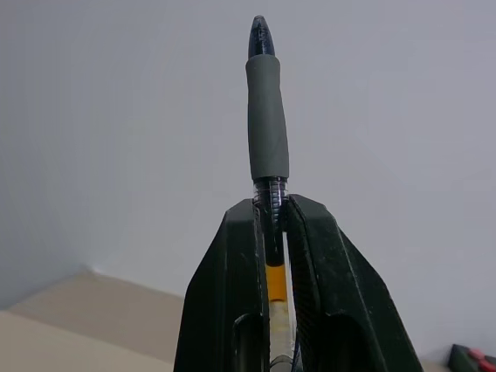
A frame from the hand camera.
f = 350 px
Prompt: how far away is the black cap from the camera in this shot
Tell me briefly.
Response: 12.0 cm from the camera.

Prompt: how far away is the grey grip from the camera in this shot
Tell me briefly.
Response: 10.7 cm from the camera.

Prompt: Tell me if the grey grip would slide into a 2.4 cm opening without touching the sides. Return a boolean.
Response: true

